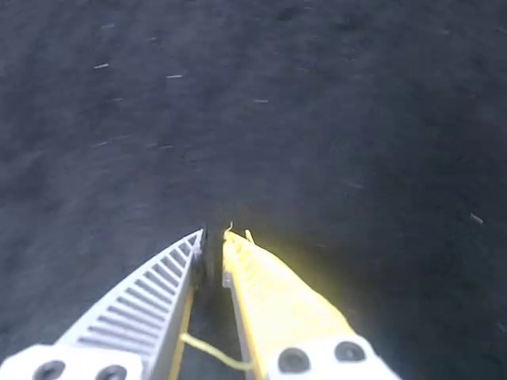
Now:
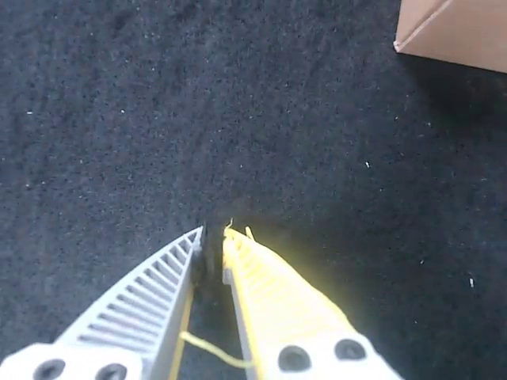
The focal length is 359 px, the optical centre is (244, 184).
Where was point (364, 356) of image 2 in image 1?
on the gripper
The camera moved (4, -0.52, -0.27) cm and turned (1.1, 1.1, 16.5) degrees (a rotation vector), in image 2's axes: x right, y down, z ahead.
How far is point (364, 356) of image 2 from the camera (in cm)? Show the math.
In image 1: it moves with the camera, so can't triangulate
Depth ≈ 7.7 cm
